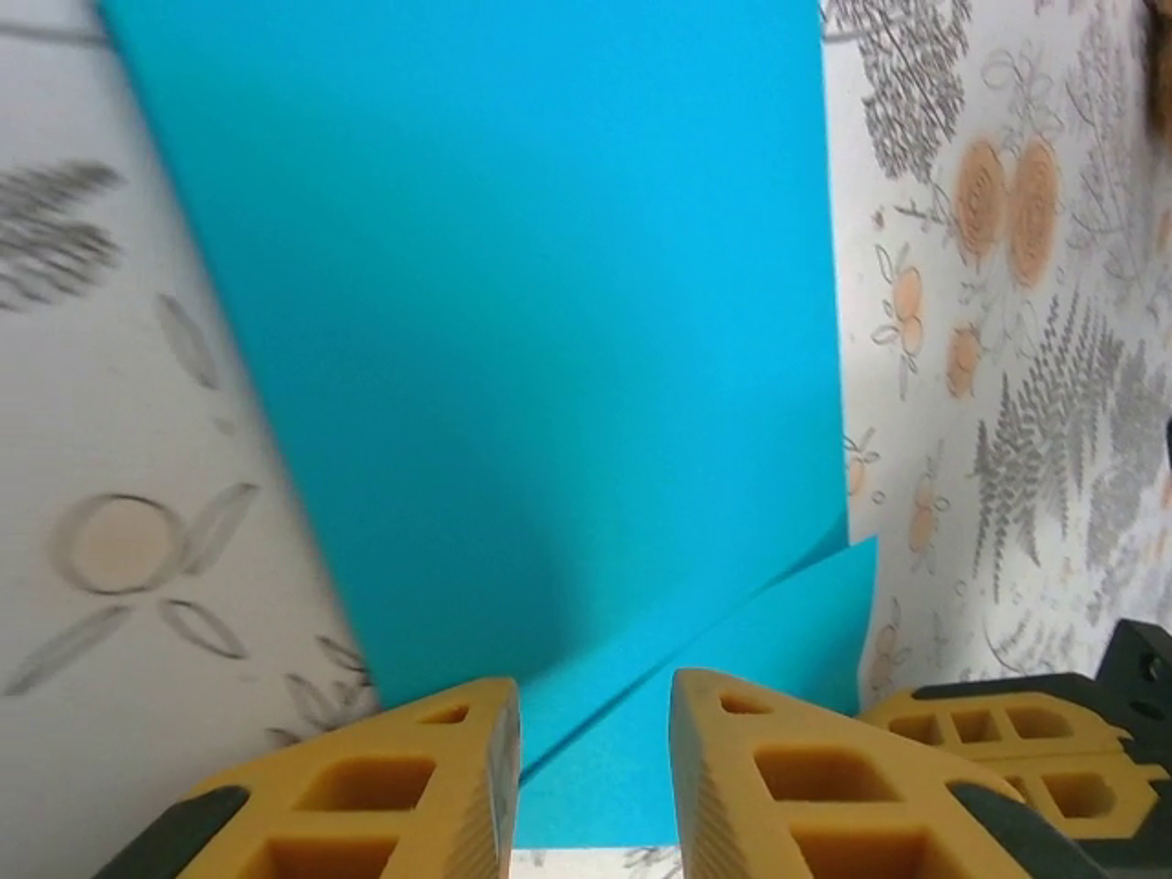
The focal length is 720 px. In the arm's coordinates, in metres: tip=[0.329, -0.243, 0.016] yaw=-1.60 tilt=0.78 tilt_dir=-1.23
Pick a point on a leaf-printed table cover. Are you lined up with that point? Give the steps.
Leaf-printed table cover: at (176, 641)
Where the gripper would land if lowered straight down: (551, 683)
Error right in the image ≈ -0.045 m
Error up in the image ≈ 0.022 m
Image right, in the arm's axes = (cos(yaw), sin(yaw)) = (cos(-1.60), sin(-1.60)) = (-0.029, -1.000)
Image up, in the arm's axes = (-sin(yaw), cos(yaw)) = (1.000, -0.029)
Move = error right × image right + error up × image up = -0.045 × (-0.029, -1.000) + 0.022 × (1.000, -0.029) = (0.023, 0.044) m
New position = tip + move = (0.329, -0.243) + (0.023, 0.044) = (0.352, -0.199) m
Length of the move = √(0.023² + 0.044²) = 0.050 m
Lined up (within 0.02 m)? 0.050 ≥ 0.02, so no
